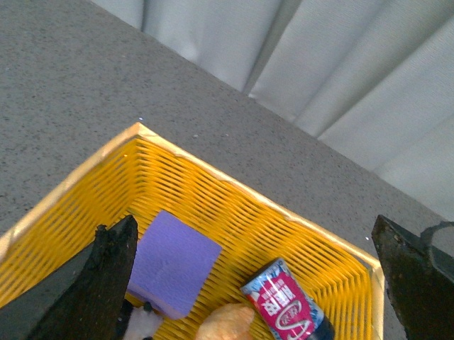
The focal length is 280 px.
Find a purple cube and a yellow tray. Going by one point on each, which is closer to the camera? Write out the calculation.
Purple cube: at (175, 258), depth ≈ 21.0 cm
Yellow tray: at (140, 175), depth ≈ 28.6 cm
Comparison: 21.0 < 28.6
Closer to the camera: purple cube
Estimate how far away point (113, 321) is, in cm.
8.5
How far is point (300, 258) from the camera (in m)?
0.287
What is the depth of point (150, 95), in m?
0.375
